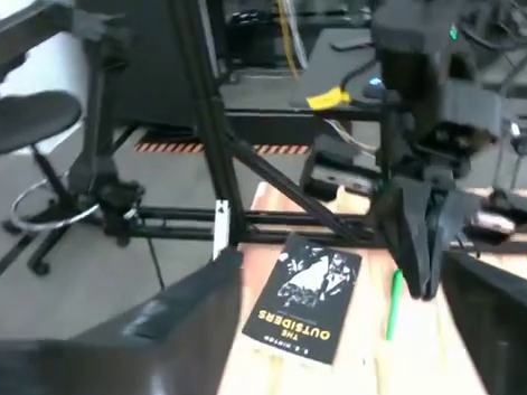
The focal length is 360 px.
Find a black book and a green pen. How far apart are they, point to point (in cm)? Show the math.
Black book: at (307, 301), depth ~ 57.7 cm
Green pen: at (393, 304), depth ~ 58.0 cm
Gap in the image plane ~ 13.8 cm
Depth gap = 58.0 - 57.7 = 0.3 cm
Straight-line distance = sqrt(gap in the image plane**2 + depth gap**2) = sqrt(13.8**2 + 0.3**2) = 13.8 cm
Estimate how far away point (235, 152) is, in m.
0.572
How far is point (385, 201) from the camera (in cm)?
27.1
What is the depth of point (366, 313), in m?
0.577
